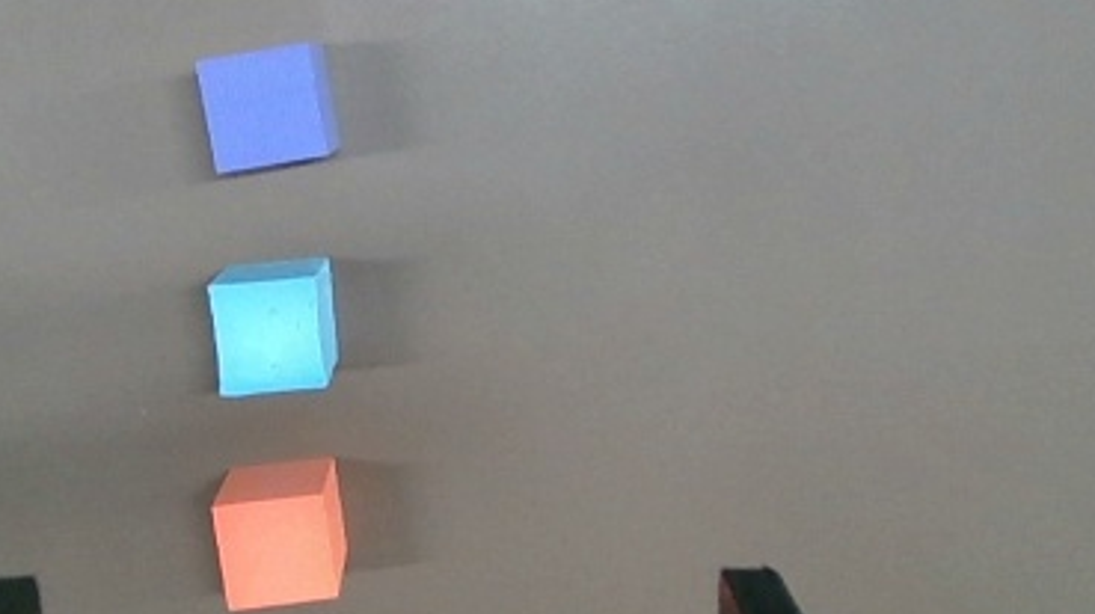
1. I'm wondering whether the orange block seen at (277,511) is less wide than 2 in. Answer yes or no.
No
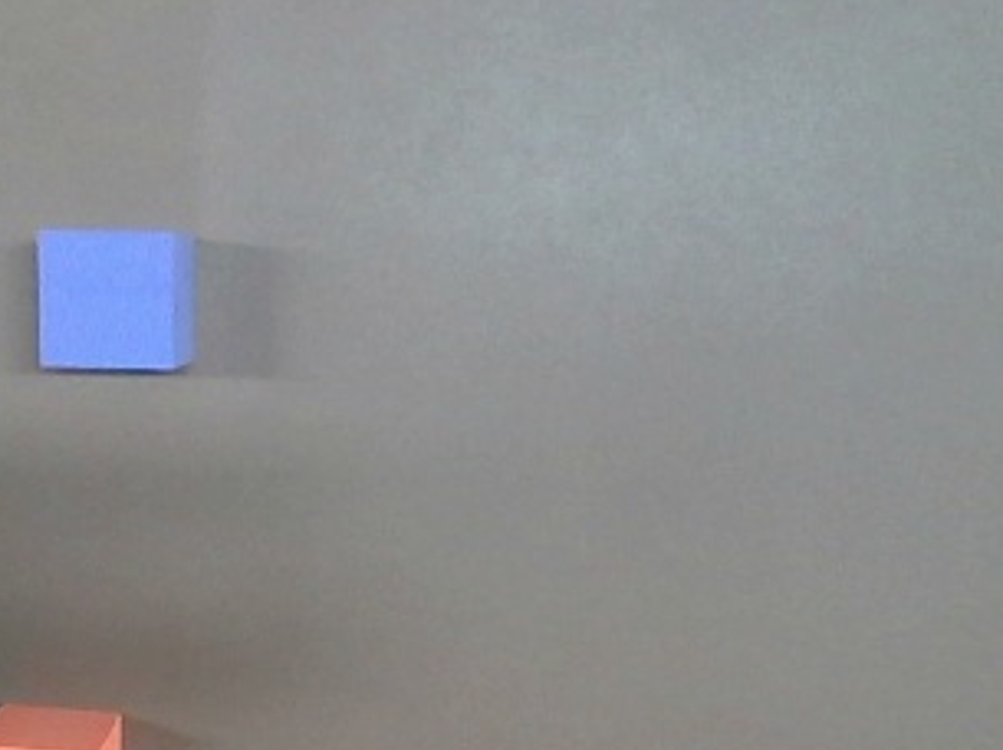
2. I'm wondering whether the blue block seen at (113,287) is less wide than 2 in. Answer yes or no.
No
